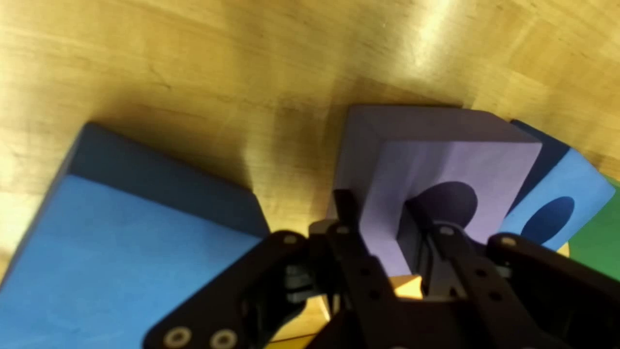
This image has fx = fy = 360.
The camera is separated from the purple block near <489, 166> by 5.9 inches.
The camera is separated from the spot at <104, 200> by 4.4 inches.
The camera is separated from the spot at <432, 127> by 5.9 inches.
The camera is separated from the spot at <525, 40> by 7.2 inches.
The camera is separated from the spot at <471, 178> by 6.0 inches.
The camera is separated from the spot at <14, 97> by 4.8 inches.
